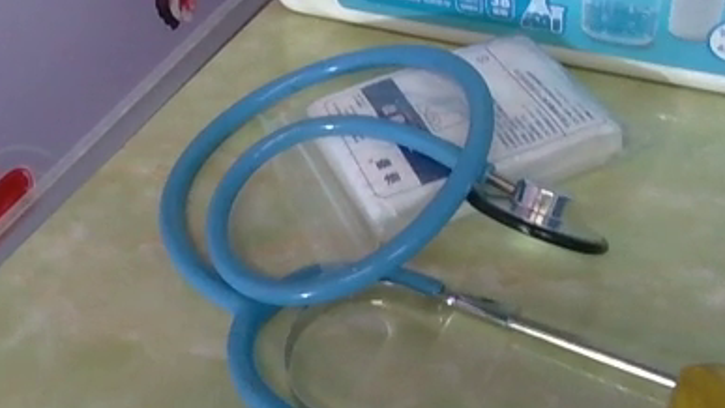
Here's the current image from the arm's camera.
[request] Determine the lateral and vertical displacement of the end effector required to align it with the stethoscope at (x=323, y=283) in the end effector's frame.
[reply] right by 7 millimeters, down by 80 millimeters
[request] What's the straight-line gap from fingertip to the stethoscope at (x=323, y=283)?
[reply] 132 millimeters
